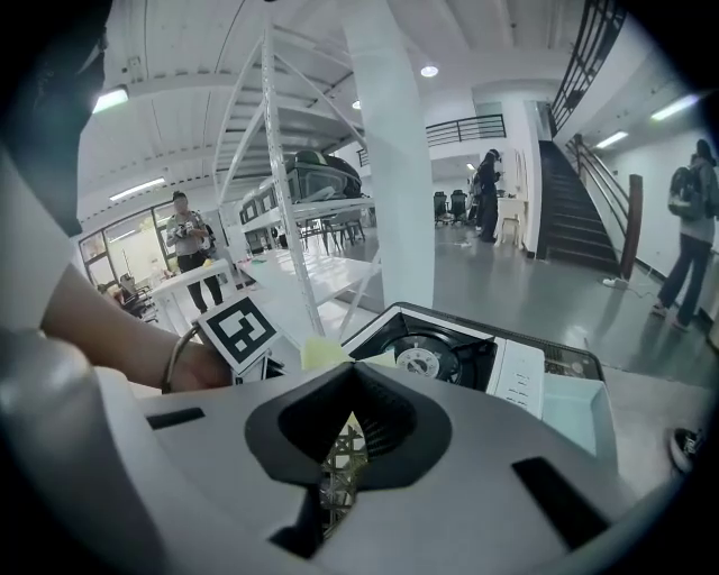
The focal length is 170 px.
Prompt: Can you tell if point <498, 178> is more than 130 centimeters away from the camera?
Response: yes

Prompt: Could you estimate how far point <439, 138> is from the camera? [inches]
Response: I'd estimate 162.3 inches.

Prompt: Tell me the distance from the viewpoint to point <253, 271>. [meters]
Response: Point <253, 271> sits about 1.444 meters away.

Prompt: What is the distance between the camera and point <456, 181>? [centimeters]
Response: The depth is 406.5 centimeters.

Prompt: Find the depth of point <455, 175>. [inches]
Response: About 160.0 inches from the camera.

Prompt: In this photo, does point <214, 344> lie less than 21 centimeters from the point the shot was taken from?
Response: yes

